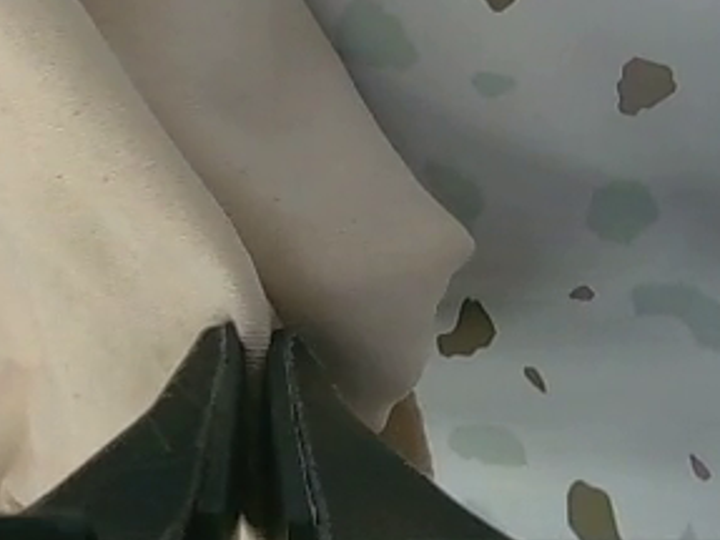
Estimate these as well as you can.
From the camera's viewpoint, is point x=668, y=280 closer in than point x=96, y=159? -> Nope
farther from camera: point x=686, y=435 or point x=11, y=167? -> Point x=686, y=435
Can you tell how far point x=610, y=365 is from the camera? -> 19 centimetres
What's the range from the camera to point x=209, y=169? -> 15 centimetres
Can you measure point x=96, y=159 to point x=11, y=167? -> 2 centimetres
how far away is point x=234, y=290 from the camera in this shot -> 14 centimetres
